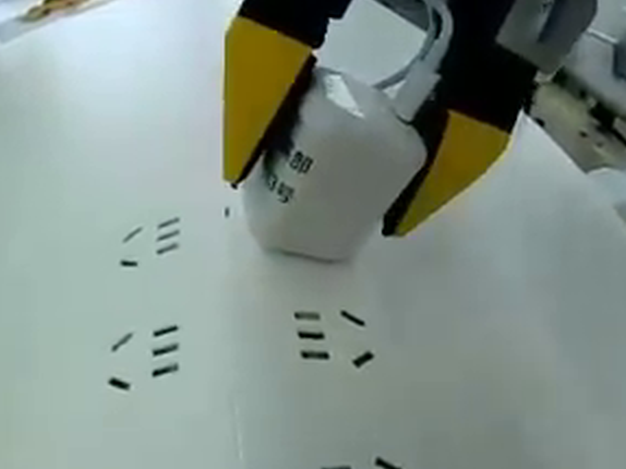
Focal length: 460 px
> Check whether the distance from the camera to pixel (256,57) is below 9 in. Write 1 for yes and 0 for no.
1
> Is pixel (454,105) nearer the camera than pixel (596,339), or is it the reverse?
pixel (454,105)
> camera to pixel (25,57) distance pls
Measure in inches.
15.6 in
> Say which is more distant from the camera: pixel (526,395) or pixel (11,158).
pixel (11,158)
